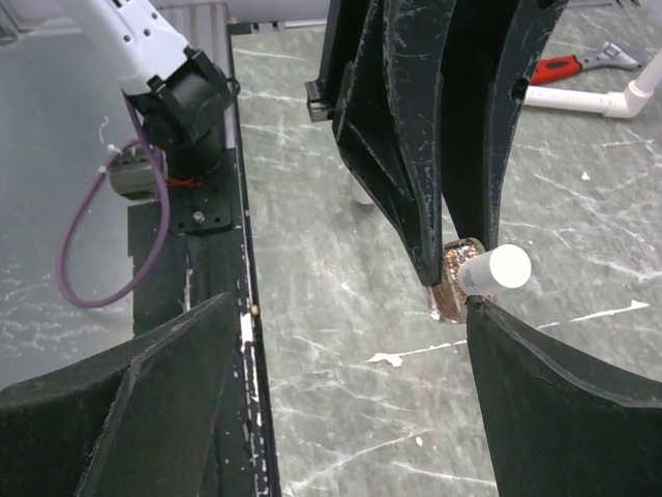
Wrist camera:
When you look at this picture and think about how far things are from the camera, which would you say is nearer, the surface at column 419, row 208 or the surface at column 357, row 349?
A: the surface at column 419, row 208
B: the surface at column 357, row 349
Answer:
A
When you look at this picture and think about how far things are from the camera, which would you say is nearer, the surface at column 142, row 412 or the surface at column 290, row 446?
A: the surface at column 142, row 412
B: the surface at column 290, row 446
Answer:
A
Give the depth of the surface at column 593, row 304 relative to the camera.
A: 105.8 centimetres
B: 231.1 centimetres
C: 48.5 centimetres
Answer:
C
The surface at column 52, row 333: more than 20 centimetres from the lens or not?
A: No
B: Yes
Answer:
B
